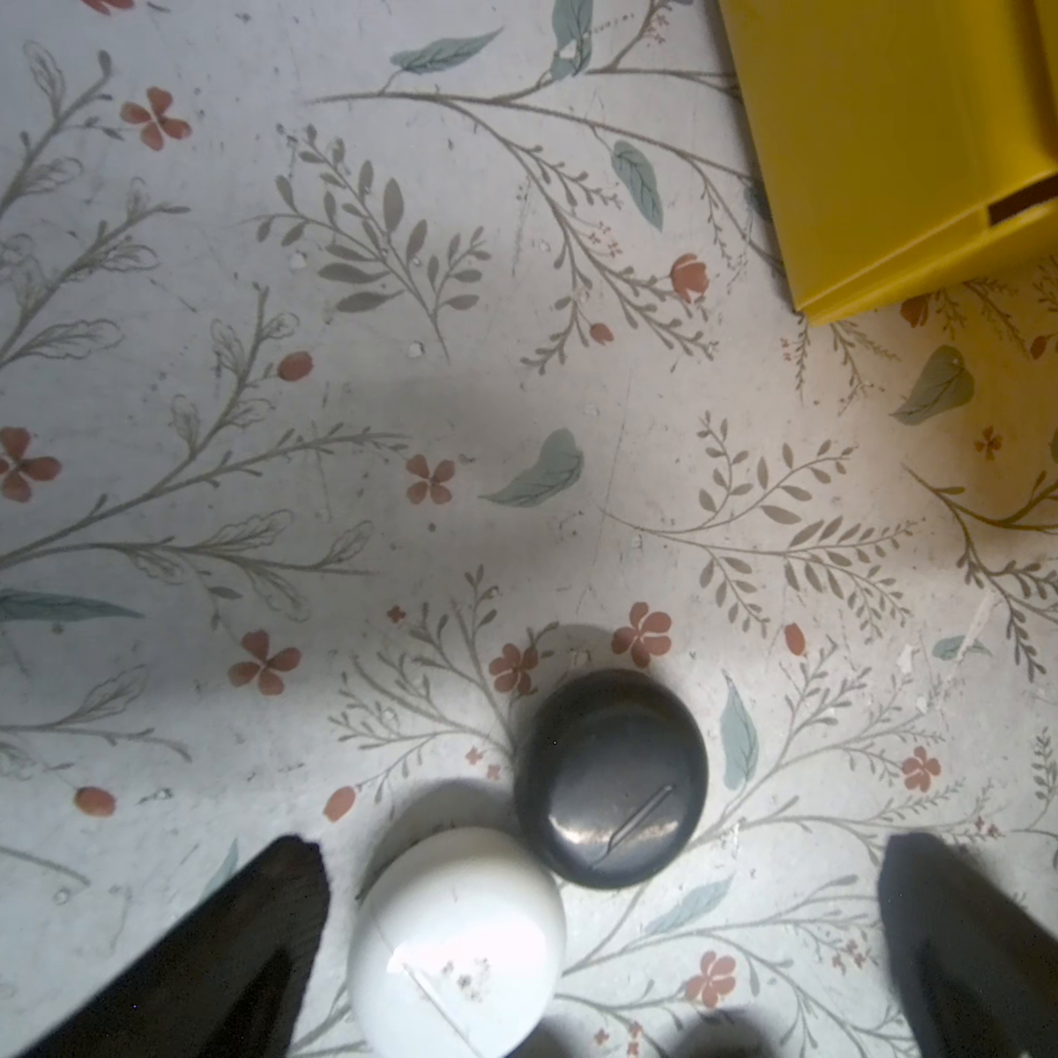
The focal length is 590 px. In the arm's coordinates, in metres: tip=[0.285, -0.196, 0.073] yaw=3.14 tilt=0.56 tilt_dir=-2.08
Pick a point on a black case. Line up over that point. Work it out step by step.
Black case: pixel (613, 778)
Where the gripper would land: (540, 768)
Error right in the picture ≈ 0.017 m
Error up in the picture ≈ -0.003 m
Picture right, in the arm's axes = (cos(yaw), sin(yaw)) = (cos(3.14), sin(3.14)) = (-1.000, 0.002)
Picture up, in the arm's axes = (-sin(yaw), cos(yaw)) = (-0.002, -1.000)
Move = error right · picture right + error up · picture up = 0.017 · (-1.000, 0.002) + (-0.003) · (-0.002, -1.000) = (-0.017, 0.003) m
Goal = tip + move = (0.285, -0.196) + (-0.017, 0.003) = (0.268, -0.193) m
Distance to move = √((-0.017)² + 0.003²) = 0.017 m
Lined up already (within 0.02 m)? 0.017 < 0.02, so yes
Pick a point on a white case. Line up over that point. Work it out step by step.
White case: pixel (454, 944)
Where the gripper would land: (540, 768)
Error right in the picture ≈ -0.020 m
Error up in the picture ≈ -0.033 m
Picture right, in the arm's axes = (cos(yaw), sin(yaw)) = (cos(3.14), sin(3.14)) = (-1.000, 0.002)
Picture up, in the arm's axes = (-sin(yaw), cos(yaw)) = (-0.002, -1.000)
Move = error right · picture right + error up · picture up = -0.020 · (-1.000, 0.002) + (-0.033) · (-0.002, -1.000) = (0.020, 0.033) m
Goal = tip + move = (0.285, -0.196) + (0.020, 0.033) = (0.305, -0.163) m
Distance to move = √(0.020² + 0.033²) = 0.039 m
Lined up already (within 0.02 m)? 0.039 ≥ 0.02, so no
